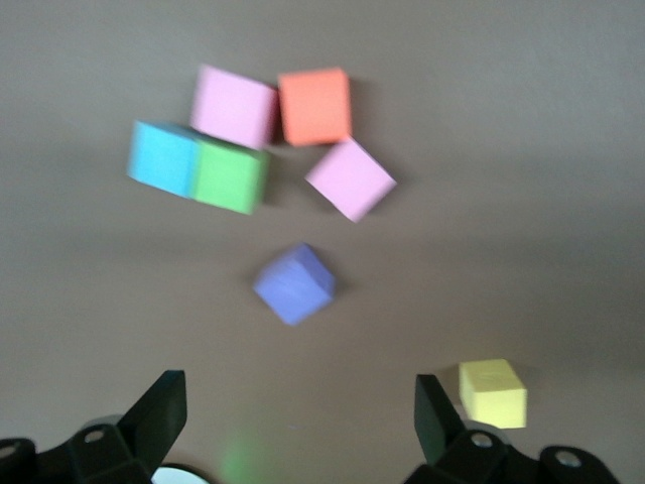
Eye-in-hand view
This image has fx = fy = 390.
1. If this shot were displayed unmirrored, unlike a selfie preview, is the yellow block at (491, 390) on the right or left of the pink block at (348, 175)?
Right.
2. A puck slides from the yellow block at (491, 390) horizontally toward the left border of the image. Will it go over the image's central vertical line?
Yes.
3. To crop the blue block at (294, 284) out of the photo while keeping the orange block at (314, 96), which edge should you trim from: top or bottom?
Bottom.
